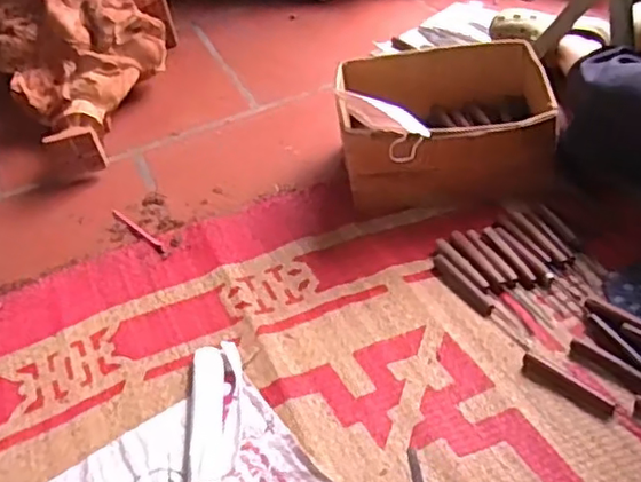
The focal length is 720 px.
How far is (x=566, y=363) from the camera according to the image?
34.62 inches

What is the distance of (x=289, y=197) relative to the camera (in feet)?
3.95

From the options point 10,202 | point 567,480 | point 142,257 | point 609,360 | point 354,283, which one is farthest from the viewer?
point 10,202

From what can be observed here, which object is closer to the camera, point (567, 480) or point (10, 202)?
point (567, 480)

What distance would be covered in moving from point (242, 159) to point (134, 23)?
415 mm

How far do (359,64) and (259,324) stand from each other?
1.608ft

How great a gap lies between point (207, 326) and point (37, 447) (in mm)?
252

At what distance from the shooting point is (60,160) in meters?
1.33

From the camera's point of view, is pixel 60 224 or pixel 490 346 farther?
pixel 60 224

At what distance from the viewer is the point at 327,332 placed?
3.220 ft

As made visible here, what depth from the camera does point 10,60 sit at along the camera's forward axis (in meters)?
1.57

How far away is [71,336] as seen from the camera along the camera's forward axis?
3.447ft

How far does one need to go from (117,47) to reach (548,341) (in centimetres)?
104.5

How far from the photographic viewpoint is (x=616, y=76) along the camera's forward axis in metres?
0.98

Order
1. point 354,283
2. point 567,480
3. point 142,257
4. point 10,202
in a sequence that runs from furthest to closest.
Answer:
point 10,202
point 142,257
point 354,283
point 567,480

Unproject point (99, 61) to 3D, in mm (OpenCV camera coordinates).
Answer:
(-444, -362, 1449)

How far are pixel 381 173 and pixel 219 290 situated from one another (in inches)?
11.62

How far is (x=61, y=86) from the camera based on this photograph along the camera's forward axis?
1.49 metres

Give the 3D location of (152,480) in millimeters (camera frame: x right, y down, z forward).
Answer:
(-190, 271, 849)

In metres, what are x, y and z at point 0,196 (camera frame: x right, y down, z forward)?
(-0.579, -0.083, 1.337)

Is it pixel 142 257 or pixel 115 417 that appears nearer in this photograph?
pixel 115 417

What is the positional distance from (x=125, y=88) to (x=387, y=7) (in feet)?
2.24

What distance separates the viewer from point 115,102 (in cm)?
142.2
